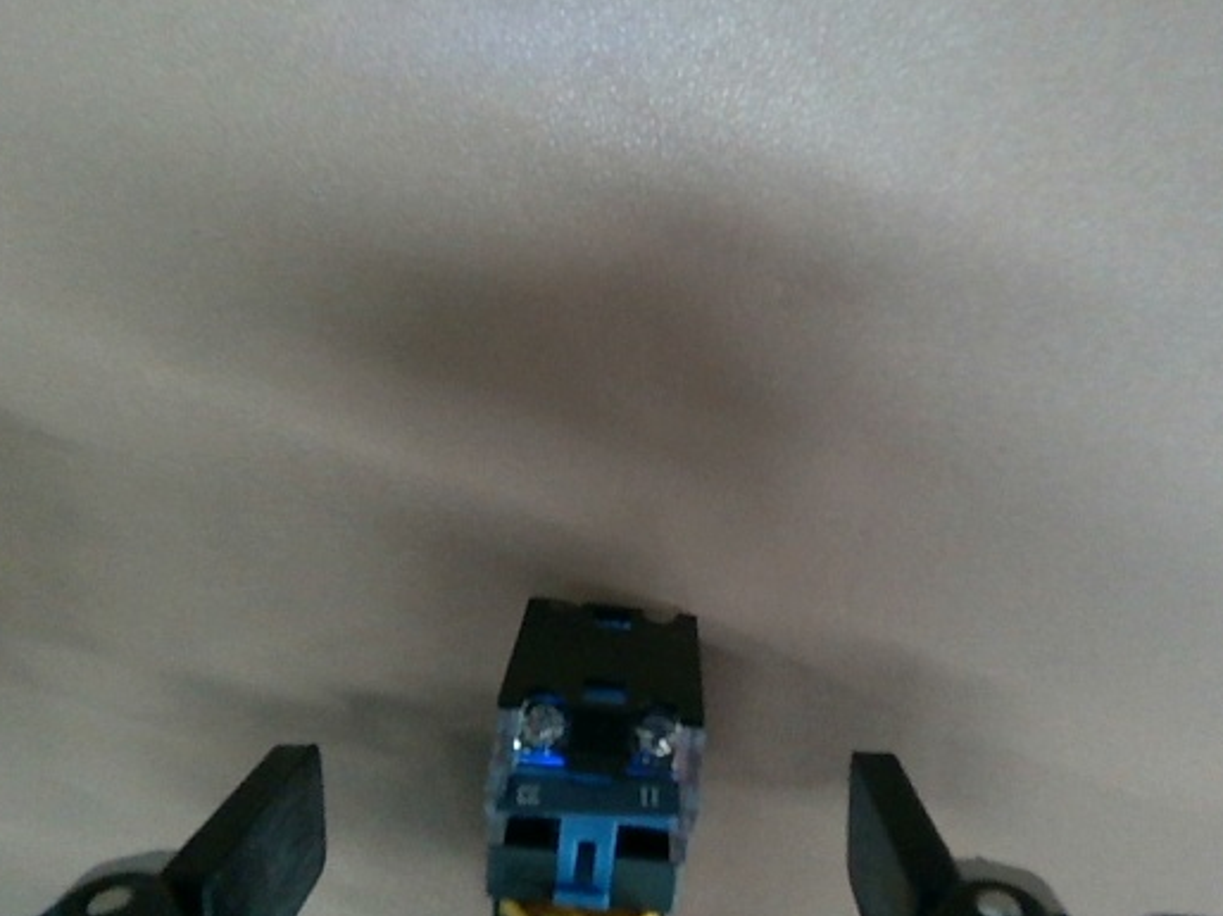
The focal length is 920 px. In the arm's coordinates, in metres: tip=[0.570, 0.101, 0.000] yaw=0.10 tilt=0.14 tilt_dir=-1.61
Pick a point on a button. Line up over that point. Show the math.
Button: pixel (588, 822)
Where the gripper would land: (594, 776)
Error right in the picture ≈ 0.001 m
Error up in the picture ≈ 0.013 m (measured parallel to the ground, though from here the point appears below the landing spot)
Picture right, in the arm's axes = (cos(yaw), sin(yaw)) = (cos(0.10), sin(0.10)) = (0.995, 0.100)
Picture up, in the arm's axes = (-sin(yaw), cos(yaw)) = (-0.100, 0.995)
Move = error right · picture right + error up · picture up = 0.001 · (0.995, 0.100) + 0.013 · (-0.100, 0.995) = (0.000, 0.013) m
New position = tip + move = (0.570, 0.101) + (0.000, 0.013) = (0.570, 0.114) m
Length of the move = √(0.000² + 0.013²) = 0.013 m
Lined up already (within 0.02 m)? 0.013 < 0.02, so yes
